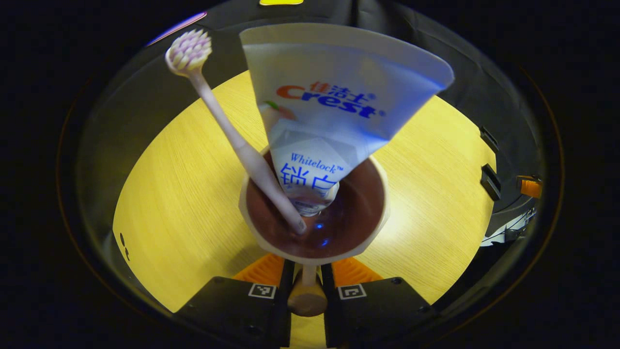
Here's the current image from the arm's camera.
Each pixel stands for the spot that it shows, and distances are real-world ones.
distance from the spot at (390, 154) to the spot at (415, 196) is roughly 7.0 cm
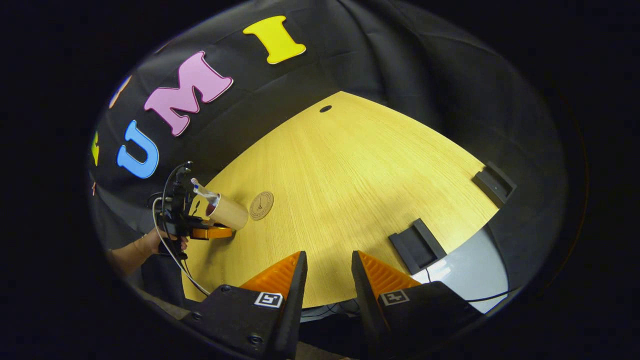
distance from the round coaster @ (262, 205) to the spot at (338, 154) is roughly 24.4 cm
